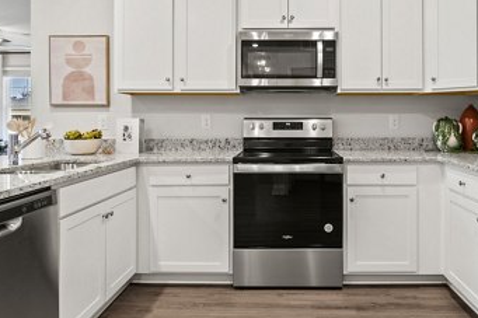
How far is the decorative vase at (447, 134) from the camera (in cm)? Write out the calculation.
Edges: (446, 116), (446, 152)
Real span ~ 27.6 cm
Span in pixels = 152 - 116 = 36 px
Focal length ~ 400 px
Depth = focal length * real span / span in pixels = 400 * 27.6 / 36 = 306.7 cm
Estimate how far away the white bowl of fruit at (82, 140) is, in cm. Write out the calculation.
Edges: (63, 142), (102, 141)
Real span ~ 28.4 cm
Span in pixels = sqrt((102 - 63)**2 + (142 - 141)**2) = 39 px
Depth = focal length * real span / span in pixels = 400 * 28.4 / 39 = 291.3 cm
